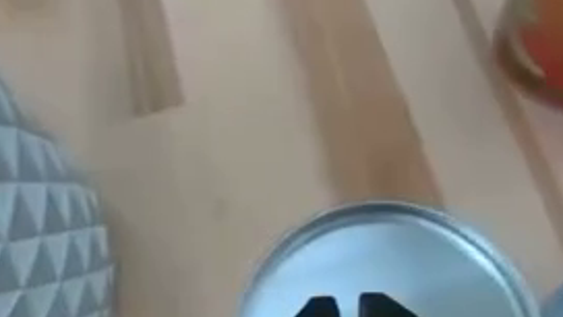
### The point at x=160, y=170: less than 0.7 m from camera? True or false?
true

### Can you tell if the point at x=208, y=241 is more than 0.4 m away from the camera? True or false?
false

### Depth reading at the point at x=466, y=206? Answer in m.
0.259 m

### The point at x=359, y=119 to the point at x=208, y=241, how far? Answer in m.
0.081 m

### Between the point at x=313, y=170 and the point at x=131, y=11, which is further from where the shot was taken?
the point at x=131, y=11

